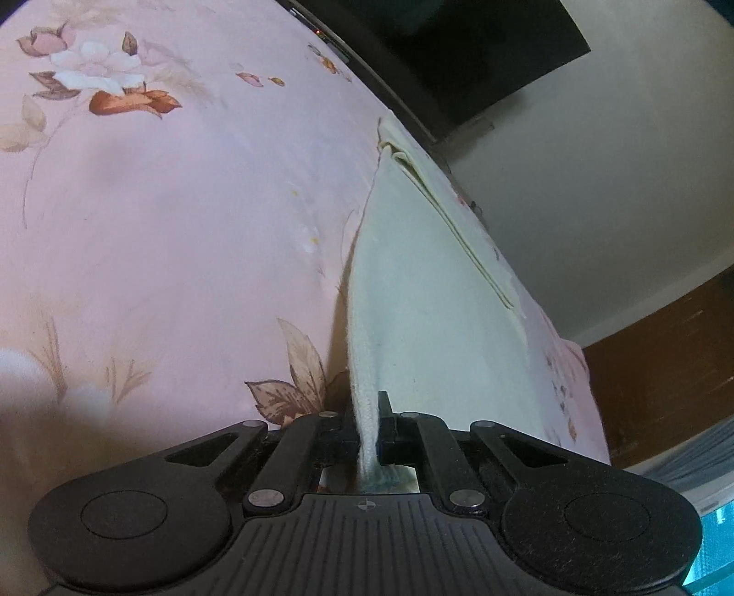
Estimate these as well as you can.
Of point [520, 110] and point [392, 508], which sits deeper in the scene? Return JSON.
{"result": "point [520, 110]"}
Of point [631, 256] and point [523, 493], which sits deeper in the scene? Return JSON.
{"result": "point [631, 256]"}
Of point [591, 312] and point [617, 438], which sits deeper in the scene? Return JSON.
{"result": "point [591, 312]"}
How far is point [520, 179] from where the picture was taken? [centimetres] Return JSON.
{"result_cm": 136}
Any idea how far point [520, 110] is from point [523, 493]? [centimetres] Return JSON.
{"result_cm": 151}
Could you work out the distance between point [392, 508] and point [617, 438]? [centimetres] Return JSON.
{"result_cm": 217}
